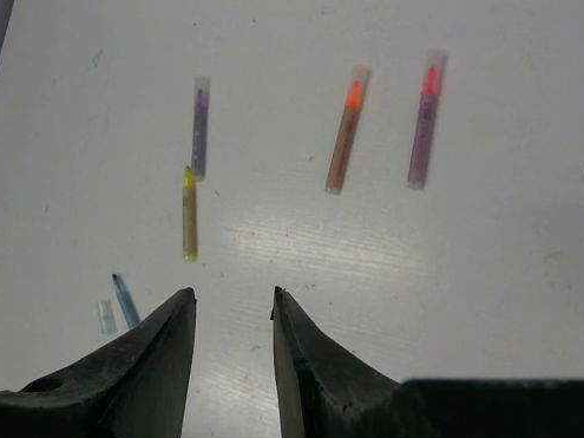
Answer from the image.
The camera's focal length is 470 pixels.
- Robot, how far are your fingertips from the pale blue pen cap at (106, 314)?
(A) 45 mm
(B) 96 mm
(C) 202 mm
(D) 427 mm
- (D)
